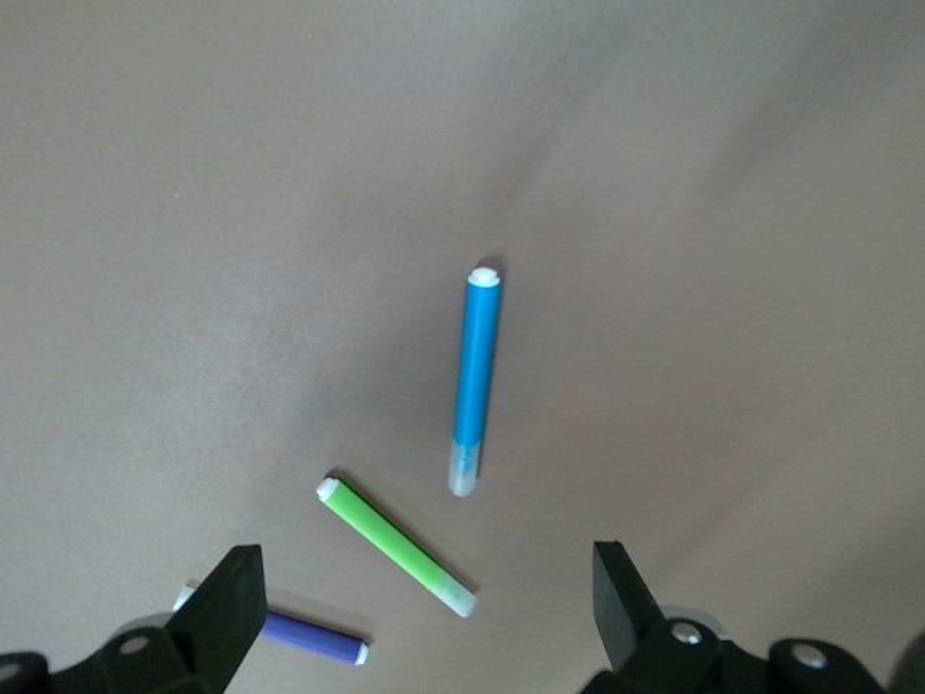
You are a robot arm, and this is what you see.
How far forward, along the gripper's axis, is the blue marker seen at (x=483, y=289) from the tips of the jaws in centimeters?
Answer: 10.6 centimeters
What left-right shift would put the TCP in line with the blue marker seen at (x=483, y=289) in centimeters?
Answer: right by 2.0 centimeters
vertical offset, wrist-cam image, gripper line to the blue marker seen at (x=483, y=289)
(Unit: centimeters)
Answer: up by 7.6 centimeters
